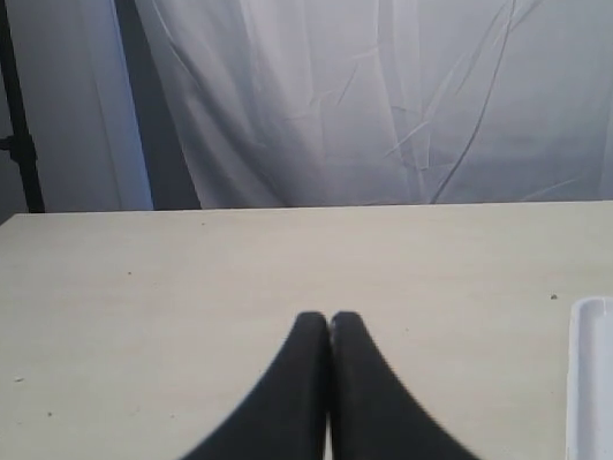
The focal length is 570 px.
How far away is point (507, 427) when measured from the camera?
0.379 meters

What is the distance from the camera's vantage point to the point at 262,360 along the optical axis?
1.494ft

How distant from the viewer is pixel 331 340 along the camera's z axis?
0.101 m

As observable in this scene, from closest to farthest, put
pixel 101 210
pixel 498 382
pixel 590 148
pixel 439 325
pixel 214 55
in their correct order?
pixel 498 382 → pixel 439 325 → pixel 590 148 → pixel 214 55 → pixel 101 210

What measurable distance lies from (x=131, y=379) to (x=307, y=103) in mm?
485

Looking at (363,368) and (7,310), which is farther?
(7,310)

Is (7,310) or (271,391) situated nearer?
(271,391)

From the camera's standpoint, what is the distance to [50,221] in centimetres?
72.2

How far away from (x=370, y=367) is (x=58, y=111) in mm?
925

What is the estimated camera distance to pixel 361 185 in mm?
842

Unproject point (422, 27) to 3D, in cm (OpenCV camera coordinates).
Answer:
(15.1, -26.4, 72.5)

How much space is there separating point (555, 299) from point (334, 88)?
0.425m

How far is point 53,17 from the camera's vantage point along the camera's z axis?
840 mm

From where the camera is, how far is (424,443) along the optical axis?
0.072m

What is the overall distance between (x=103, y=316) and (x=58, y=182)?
0.501 m

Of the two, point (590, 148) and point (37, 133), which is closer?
point (590, 148)

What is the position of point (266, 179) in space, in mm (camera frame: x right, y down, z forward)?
(-64, -81, 905)

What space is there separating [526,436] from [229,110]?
0.636 meters

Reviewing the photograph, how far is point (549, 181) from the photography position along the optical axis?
2.598 feet

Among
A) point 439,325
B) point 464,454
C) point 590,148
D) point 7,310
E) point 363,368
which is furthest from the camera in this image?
point 590,148

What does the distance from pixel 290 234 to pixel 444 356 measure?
258mm

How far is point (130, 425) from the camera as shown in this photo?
15.95 inches

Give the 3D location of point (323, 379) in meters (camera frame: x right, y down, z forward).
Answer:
(0.003, 0.023, 0.091)
